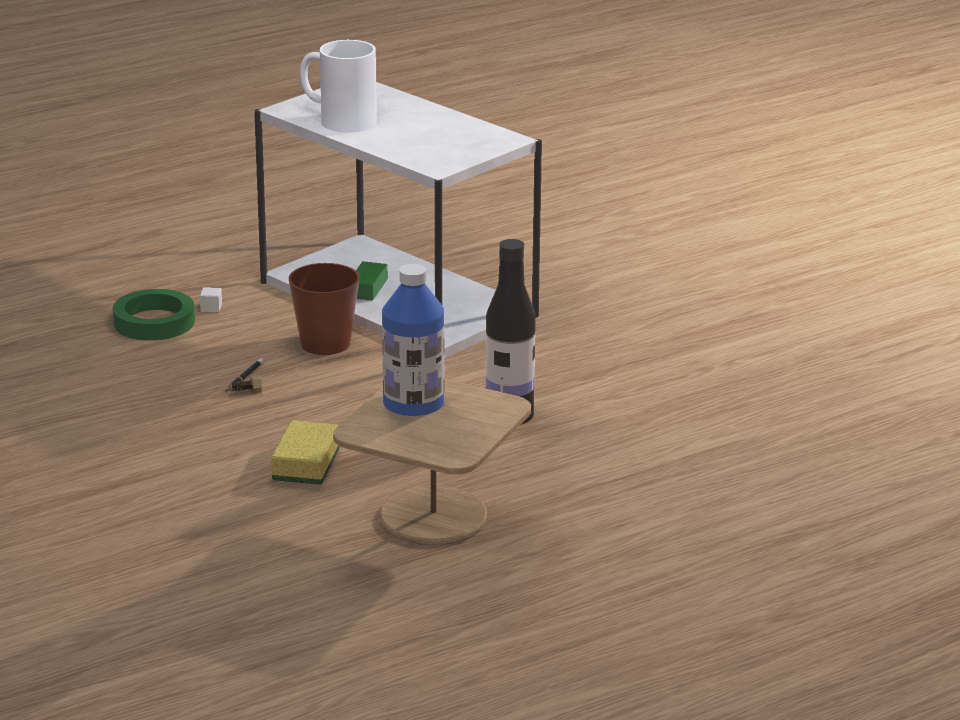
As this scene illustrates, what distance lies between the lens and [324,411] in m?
3.12

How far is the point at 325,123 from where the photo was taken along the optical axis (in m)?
3.28

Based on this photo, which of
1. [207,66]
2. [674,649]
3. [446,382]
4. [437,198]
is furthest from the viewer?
[207,66]

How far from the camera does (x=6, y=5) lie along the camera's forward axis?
4.46 metres

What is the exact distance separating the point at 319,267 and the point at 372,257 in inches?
8.68

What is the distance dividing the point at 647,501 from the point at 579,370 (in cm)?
33.7

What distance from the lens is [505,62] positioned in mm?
4223

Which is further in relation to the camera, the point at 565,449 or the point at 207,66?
the point at 207,66

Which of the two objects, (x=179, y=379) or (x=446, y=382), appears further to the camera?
(x=179, y=379)

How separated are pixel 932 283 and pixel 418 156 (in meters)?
0.76

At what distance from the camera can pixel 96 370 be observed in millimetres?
3217

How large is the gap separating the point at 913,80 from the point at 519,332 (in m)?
1.38

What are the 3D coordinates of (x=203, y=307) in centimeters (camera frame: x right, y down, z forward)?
(-36.9, -7.0, 336.5)

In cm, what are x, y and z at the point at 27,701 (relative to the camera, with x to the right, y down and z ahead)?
(-46.0, 34.7, 256.5)

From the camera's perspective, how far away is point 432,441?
2789 mm

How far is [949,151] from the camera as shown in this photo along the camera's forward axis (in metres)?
3.89

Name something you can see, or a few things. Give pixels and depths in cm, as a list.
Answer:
- cube [211,300]: 335.9 cm
- block [371,279]: 337.4 cm

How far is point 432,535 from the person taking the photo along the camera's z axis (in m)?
2.84
